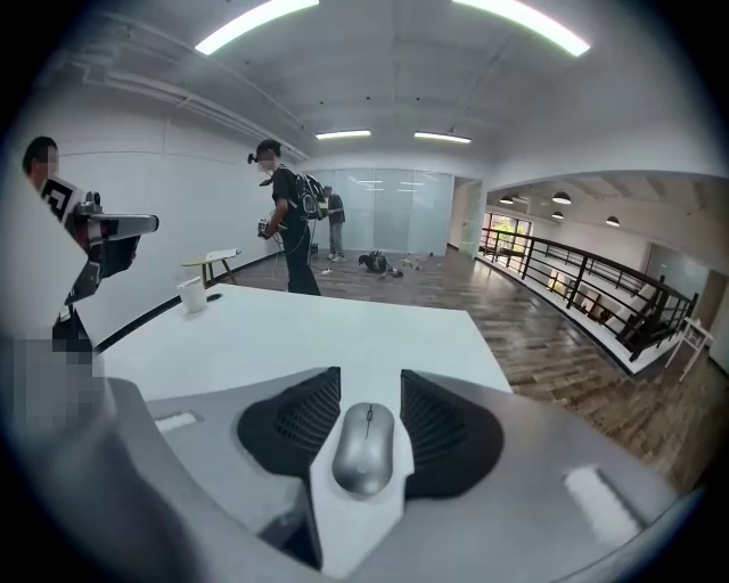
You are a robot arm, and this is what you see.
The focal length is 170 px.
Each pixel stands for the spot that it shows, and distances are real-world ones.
straight-line distance pixel (318, 244) to pixel (350, 137):
3.04 m
pixel (382, 175) camera range:
3.97 m
further back: pixel (269, 360) or pixel (318, 244):
pixel (318, 244)
pixel (363, 170) depth (from camera):
3.95 m
distance from pixel (269, 360) to pixel (363, 170):
4.94 m
